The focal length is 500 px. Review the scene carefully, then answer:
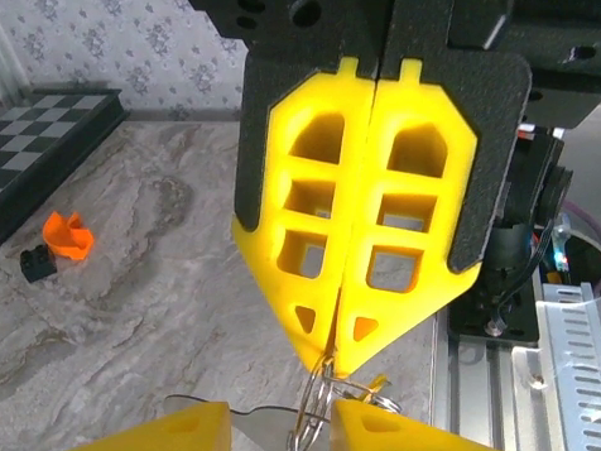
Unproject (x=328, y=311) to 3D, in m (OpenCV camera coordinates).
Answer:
(0.006, 0.018, 0.103)

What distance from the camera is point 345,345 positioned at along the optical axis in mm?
104

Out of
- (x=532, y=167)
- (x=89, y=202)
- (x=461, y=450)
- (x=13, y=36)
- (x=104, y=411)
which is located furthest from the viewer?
(x=13, y=36)

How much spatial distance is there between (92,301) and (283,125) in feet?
1.496

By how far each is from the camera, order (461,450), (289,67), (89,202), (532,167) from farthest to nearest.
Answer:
(89,202)
(532,167)
(289,67)
(461,450)

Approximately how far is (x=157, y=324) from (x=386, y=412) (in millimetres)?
413

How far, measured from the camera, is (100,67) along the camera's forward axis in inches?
31.99

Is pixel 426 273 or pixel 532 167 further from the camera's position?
pixel 532 167

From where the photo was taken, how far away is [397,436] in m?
0.075

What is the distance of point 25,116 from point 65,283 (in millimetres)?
365

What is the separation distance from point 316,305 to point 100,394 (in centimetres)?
37.6

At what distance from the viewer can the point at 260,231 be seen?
0.338 ft

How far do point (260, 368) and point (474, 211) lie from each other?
35.1 centimetres

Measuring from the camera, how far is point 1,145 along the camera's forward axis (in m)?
0.679

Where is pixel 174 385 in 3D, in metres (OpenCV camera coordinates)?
(-0.107, 0.136, 0.410)

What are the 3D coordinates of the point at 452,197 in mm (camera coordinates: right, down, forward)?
(28, -5, 94)

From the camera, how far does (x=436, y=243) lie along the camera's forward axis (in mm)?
96

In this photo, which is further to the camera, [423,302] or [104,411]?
[104,411]

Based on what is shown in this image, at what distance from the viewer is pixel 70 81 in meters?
0.842

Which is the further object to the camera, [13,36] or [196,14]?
[13,36]

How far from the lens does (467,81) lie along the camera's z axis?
0.293 feet

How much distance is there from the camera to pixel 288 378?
40.6cm

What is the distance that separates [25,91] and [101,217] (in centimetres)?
43.5
